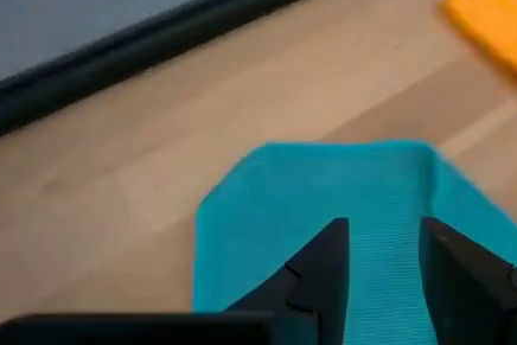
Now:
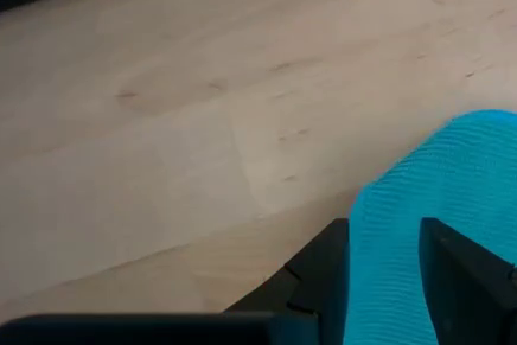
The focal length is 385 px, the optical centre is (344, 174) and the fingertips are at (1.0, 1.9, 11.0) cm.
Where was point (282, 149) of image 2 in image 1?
[155, 193]
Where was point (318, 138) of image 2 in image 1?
[175, 181]
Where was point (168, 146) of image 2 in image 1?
[81, 208]
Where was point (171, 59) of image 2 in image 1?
[79, 158]
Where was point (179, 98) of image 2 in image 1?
[86, 179]
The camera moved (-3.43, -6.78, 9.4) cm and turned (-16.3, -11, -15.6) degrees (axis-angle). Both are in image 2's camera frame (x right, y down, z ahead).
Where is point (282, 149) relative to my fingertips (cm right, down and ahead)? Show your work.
Same point in image 1: (155, 193)
Lens distortion: small
Without the rotation = (155, 193) rotated by (16.3, 11, 15.6) degrees = (250, 44)
Disparity in y = 44 - 149 = -105 px
Pixels from centre = 44 - 174 = -130 px
Depth = (focal length × move down - pixels from centre × move ahead) / disparity = (385 × (-6.78) - (-130) × 9.4) / (-105) = (-2610.3 - (-1222)) / (-105) = -1388.3 / (-105) = 13.2 cm
Right of the camera = (x - centre x) × depth / focal length = (282 - 344) × 13.2 / 385 = -2.1 cm
Down from the camera = (y - centre y) × depth / focal length = (149 - 174) × 13.2 / 385 = -0.9 cm
From the fingertips = (right, down, depth) - fingertips = (-2.1, -0.9, 13.2) - (1.0, 1.9, 11.0) = (-3.1, -2.8, 2.2) cm
Between the fingers? no
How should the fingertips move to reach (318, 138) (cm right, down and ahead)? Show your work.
Same point in image 1: (175, 181)
Lens distortion: small
Without the rotation = (175, 181) rotated by (16.3, 11, 15.6) degrees = (270, 37)
Disparity in y = 37 - 138 = -101 px
Pixels from centre = 37 - 174 = -137 px
Depth = (focal length × move down - pixels from centre × move ahead) / disparity = (385 × (-6.78) - (-137) × 9.4) / (-101) = (-2610.3 - (-1287.8)) / (-101) = -1322.5 / (-101) = 13.1 cm
Right of the camera = (x - centre x) × depth / focal length = (318 - 344) × 13.1 / 385 = -0.9 cm
Down from the camera = (y - centre y) × depth / focal length = (138 - 174) × 13.1 / 385 = -1.2 cm
From the fingertips = (right, down, depth) - fingertips = (-0.9, -1.2, 13.1) - (1.0, 1.9, 11.0) = (-1.9, -3.1, 2.1) cm
Between the fingers? no
